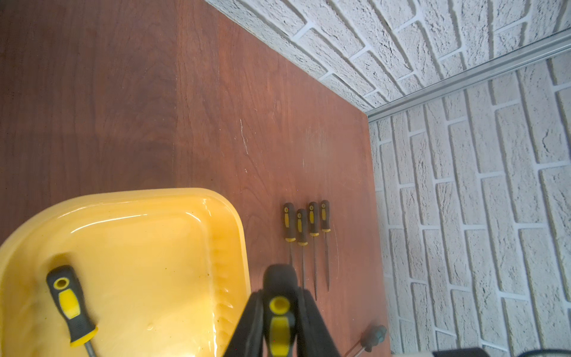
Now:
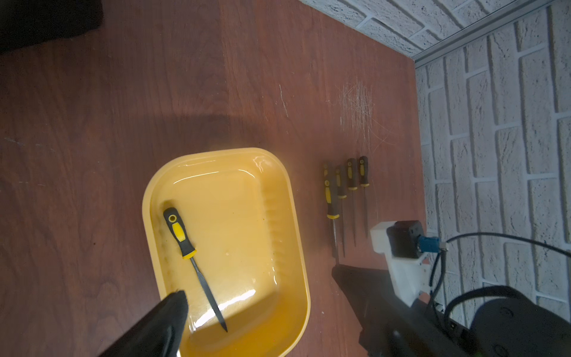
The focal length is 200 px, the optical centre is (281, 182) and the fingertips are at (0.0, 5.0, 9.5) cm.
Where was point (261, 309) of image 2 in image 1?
out of view
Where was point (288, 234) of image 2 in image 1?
[236, 297]
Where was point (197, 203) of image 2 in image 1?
[111, 257]
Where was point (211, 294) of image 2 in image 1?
out of view
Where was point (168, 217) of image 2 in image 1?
[54, 281]
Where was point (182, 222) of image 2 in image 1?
[78, 287]
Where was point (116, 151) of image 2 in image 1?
out of view
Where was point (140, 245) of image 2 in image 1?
out of view
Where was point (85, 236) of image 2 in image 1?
out of view
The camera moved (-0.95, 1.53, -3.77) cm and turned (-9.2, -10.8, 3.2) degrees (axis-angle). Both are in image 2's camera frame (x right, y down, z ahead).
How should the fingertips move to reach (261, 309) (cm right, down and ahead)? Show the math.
Same point in image 1: out of view, so can't triangulate
Depth ~ 29.8 cm
Right of the camera ~ -3.0 cm
Down from the camera ~ 17.8 cm
Offset = (right, down, depth) - fingertips = (-3.0, 17.8, 29.8) - (0.0, 5.0, 9.5) = (-3.0, 12.8, 20.3) cm
Would the fingertips close on that exact spot? no
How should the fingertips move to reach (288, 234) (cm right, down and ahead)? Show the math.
Same point in image 1: (236, 297)
Lens distortion: small, but non-square pixels can throw off triangulation
Depth ~ 28.1 cm
Right of the camera ~ 0.9 cm
Down from the camera ~ 6.9 cm
Offset = (right, down, depth) - fingertips = (0.9, 6.9, 28.1) - (0.0, 5.0, 9.5) = (0.9, 1.9, 18.6) cm
Would the fingertips close on that exact spot? no
